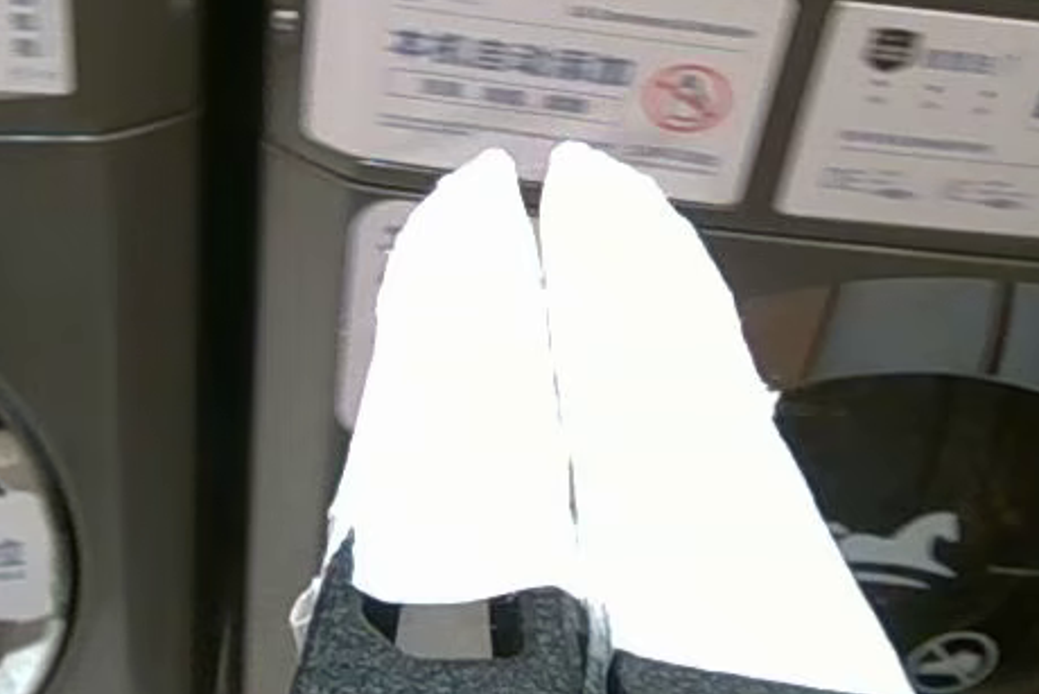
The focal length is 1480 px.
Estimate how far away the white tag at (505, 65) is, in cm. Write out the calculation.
Physical size ≈ 19.2 cm
Edges: (308, 36), (769, 104)
Size in the image = √((769 − 308)² + (104 − 36)²) = 466 px
Distance from the camera = focal length × physical size ÷ size in the image = 1480 × 19.2 ÷ 466 = 61.0 cm
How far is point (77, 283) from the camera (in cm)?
70.9
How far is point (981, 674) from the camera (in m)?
0.864
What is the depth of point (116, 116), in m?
0.656
